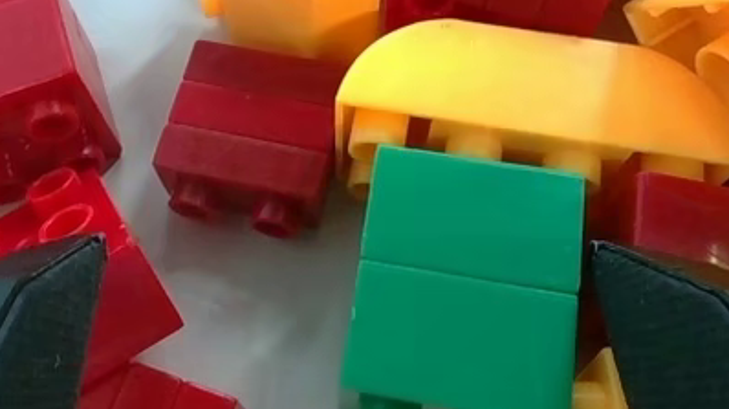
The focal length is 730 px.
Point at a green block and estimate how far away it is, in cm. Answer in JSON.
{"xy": [466, 287], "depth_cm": 10.0}
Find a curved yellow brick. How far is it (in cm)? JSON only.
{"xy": [532, 99], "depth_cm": 10.6}
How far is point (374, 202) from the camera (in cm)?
10.5
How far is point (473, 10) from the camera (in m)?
0.12
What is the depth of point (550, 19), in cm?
11.7
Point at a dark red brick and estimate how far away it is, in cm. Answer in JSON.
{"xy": [255, 134], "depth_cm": 12.1}
